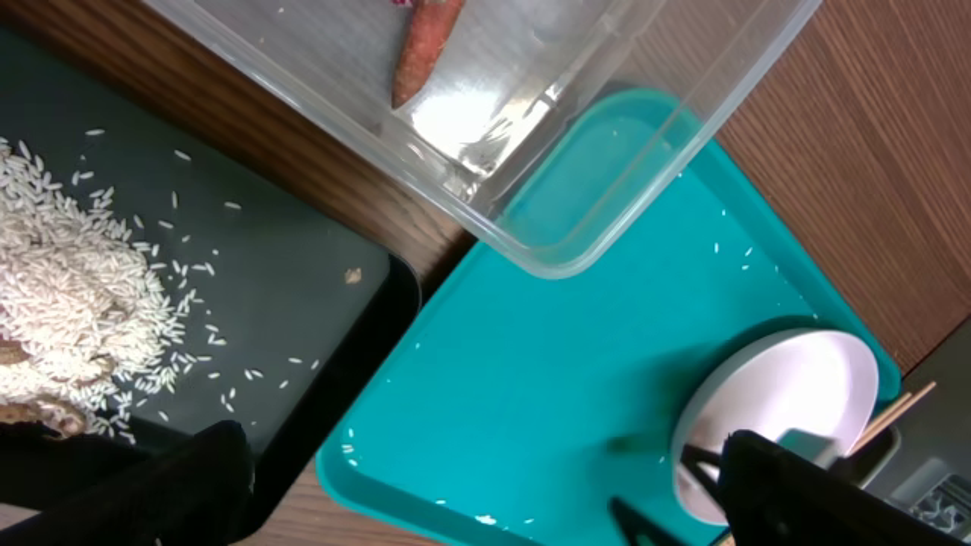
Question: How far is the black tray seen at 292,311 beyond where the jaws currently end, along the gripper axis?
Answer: 149 millimetres along the approach axis.

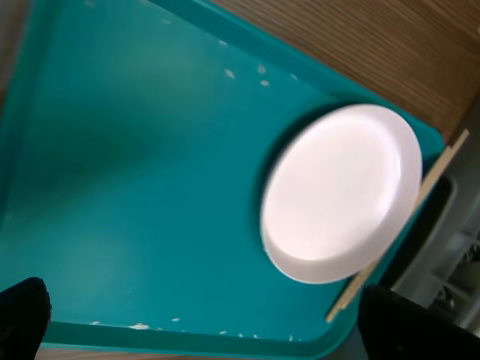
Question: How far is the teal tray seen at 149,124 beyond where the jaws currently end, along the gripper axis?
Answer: 175 millimetres along the approach axis.

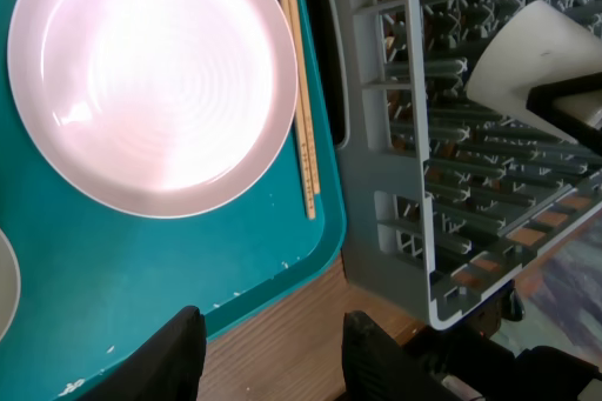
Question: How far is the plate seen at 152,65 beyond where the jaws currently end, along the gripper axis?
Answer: 196 millimetres along the approach axis.

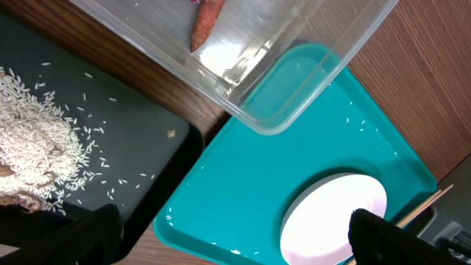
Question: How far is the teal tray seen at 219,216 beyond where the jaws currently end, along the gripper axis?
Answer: 169 millimetres along the approach axis.

